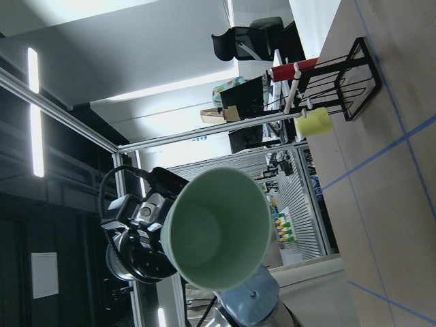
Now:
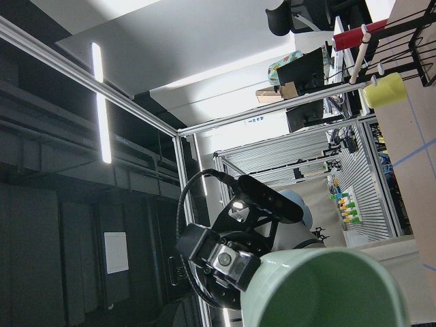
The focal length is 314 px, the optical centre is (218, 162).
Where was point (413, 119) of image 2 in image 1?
[338, 149]
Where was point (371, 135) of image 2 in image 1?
[304, 160]
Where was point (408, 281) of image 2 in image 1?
[335, 296]
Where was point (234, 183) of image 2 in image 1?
moved
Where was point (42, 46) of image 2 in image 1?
out of view
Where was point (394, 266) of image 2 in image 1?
[323, 282]
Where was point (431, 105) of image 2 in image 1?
[352, 137]
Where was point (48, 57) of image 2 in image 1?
out of view
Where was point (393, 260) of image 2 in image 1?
[322, 277]
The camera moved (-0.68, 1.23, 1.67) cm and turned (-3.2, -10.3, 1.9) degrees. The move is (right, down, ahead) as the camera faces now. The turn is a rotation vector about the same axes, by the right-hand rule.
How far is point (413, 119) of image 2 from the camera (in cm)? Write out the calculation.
Match in image 1: (338, 149)
Lens distortion: small
With the camera's turn undone = (338, 149) rotated by (3.2, 10.3, -1.9) degrees = (408, 124)
Parallax in x = 408 - 413 = -5 px, too small to triangulate
Depth ≈ 97.4 cm
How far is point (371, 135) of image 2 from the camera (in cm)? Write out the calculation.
Match in image 1: (304, 160)
Lens distortion: small
With the camera's turn undone = (304, 160) rotated by (3.2, 10.3, -1.9) degrees = (368, 138)
Parallax in x = 368 - 371 = -3 px, too small to triangulate
Depth ≈ 191.8 cm
